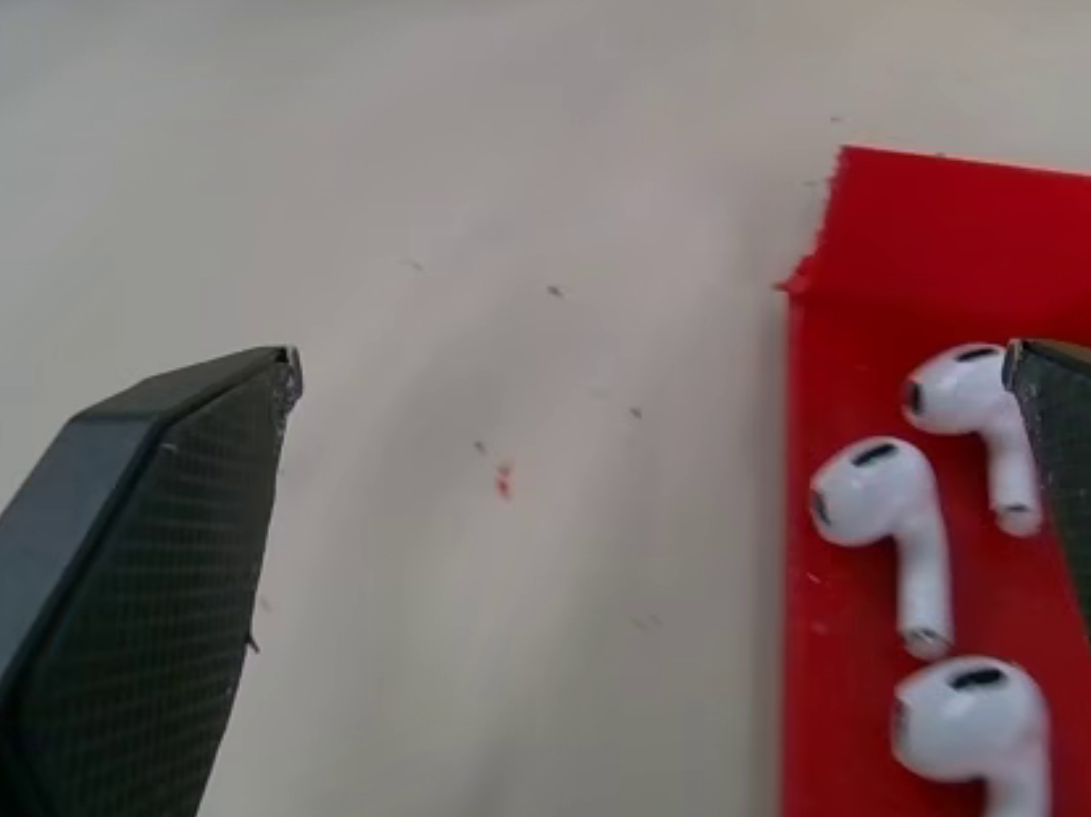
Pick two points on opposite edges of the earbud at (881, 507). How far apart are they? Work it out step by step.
Real size ≈ 2.8 cm
Opposite edges: (840, 452), (950, 599)
Apparent size = √((950 − 840)² + (599 − 452)²) = 184 px
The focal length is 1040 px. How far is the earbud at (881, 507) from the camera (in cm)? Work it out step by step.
Distance from the camera = focal length × real size ÷ apparent size = 1040 × 2.8 ÷ 184 = 15.8 cm
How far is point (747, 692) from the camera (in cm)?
15.7
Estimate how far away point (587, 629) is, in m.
0.163
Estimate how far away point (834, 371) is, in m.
0.194
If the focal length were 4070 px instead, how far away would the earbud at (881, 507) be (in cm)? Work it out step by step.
Distance from the camera = focal length × real size ÷ apparent size = 4070 × 2.8 ÷ 184 = 61.9 cm
